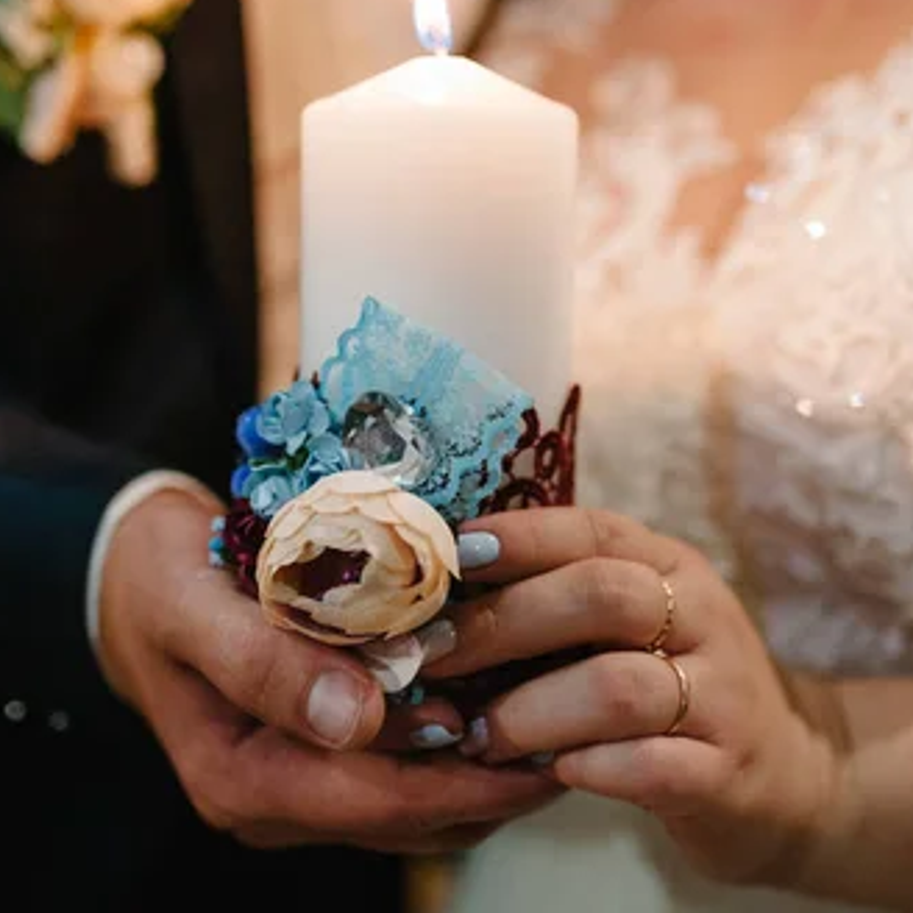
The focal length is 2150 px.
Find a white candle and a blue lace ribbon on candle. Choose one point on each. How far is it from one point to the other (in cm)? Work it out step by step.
White candle: at (441, 210), depth ≈ 51.0 cm
Blue lace ribbon on candle: at (435, 399), depth ≈ 49.7 cm
Offset across the image ≈ 4.5 cm
Depth offset = 51.0 - 49.7 = 1.3 cm
Distance = √(offset across the image² + depth offset²) = √(4.5² + 1.3²) = 4.7 cm
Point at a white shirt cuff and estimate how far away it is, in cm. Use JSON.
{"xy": [115, 521], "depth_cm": 66.1}
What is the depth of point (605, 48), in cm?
86.3
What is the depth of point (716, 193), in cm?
76.8
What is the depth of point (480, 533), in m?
0.506
